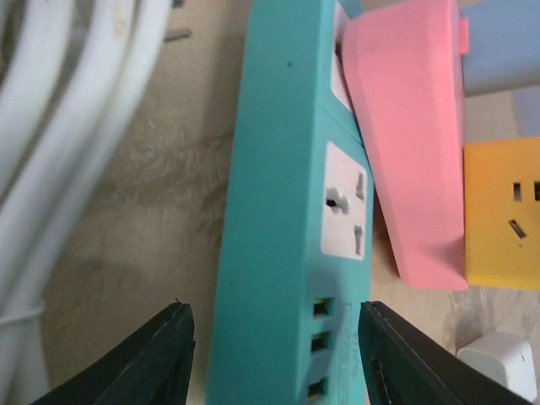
> With x counting up from the image's left edge, would assigning the pink block near (402, 48)'s x to the teal block near (276, 269) by mistake give an x that is too large or too small?
Too large.
> Does nudging the yellow block near (501, 168) on its left side, as the camera sees it, move it closer or farther, relative to the pink block near (402, 48)?
Farther.
> If the teal block near (276, 269) and the yellow block near (501, 168) were accidentally swapped, on which side of the teal block near (276, 269) would the yellow block near (501, 168) then be, right or left?
Left.
> In OpenGL-style texture coordinates with v = 0 at the bottom of the image, which has the greater v, the teal block near (276, 269) or the yellow block near (501, 168)?
The yellow block.
